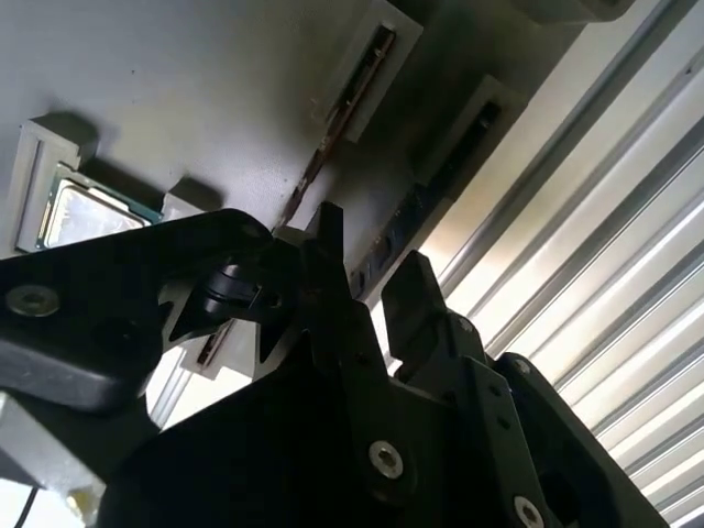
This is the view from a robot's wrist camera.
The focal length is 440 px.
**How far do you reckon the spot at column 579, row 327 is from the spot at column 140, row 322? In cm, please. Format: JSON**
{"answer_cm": 18.3}

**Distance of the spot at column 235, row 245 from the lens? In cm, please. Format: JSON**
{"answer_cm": 9.9}

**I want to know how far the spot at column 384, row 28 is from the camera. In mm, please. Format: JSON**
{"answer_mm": 115}

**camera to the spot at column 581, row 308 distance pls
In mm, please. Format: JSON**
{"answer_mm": 187}

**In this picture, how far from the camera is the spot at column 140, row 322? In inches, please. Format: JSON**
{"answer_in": 2.8}

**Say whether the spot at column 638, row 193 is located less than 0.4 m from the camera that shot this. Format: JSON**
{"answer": true}

